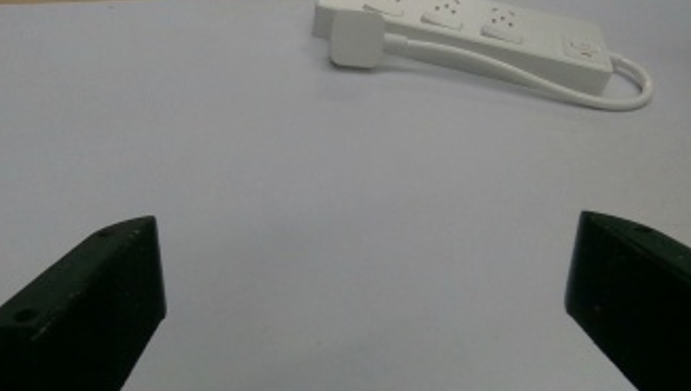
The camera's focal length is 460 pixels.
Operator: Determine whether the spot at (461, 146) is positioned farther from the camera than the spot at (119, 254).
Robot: yep
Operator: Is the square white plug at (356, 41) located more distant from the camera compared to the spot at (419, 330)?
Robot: yep
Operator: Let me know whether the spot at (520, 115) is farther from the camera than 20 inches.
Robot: nope
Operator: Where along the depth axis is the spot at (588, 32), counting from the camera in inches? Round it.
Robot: 14 inches
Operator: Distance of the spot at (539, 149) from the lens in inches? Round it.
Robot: 11 inches
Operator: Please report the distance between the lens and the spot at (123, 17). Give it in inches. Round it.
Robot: 14 inches
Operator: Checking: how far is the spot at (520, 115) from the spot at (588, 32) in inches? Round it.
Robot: 5 inches
